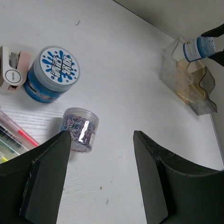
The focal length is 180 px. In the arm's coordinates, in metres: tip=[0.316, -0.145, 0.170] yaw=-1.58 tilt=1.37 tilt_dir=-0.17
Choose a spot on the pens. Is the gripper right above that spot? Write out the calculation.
Pens: pixel (3, 119)
Where the gripper would land: (36, 161)
Error right in the image ≈ -0.055 m
Error up in the image ≈ 0.050 m
Image right, in the arm's axes = (cos(yaw), sin(yaw)) = (cos(-1.58), sin(-1.58)) = (-0.009, -1.000)
Image up, in the arm's axes = (-sin(yaw), cos(yaw)) = (1.000, -0.009)
Move = error right × image right + error up × image up = -0.055 × (-0.009, -1.000) + 0.050 × (1.000, -0.009) = (0.050, 0.055) m
Goal = tip + move = (0.316, -0.145) + (0.050, 0.055) = (0.366, -0.090) m
Length of the move = √(0.050² + 0.055²) = 0.074 m
Lined up (within 0.02 m)? 0.074 ≥ 0.02, so no
